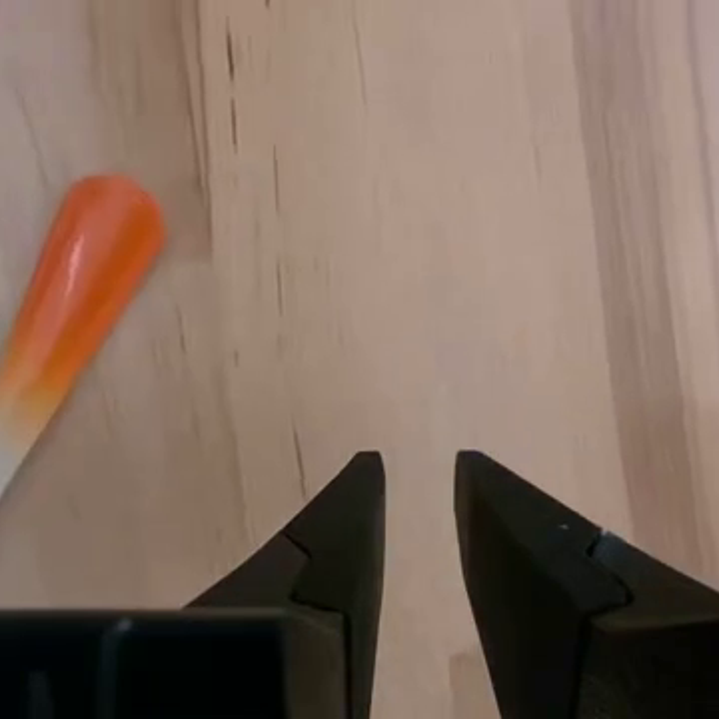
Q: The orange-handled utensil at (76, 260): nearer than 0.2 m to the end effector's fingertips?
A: Yep.
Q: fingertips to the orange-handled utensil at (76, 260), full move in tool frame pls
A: Left 0.068 m, up 0.030 m and forward 0.031 m.
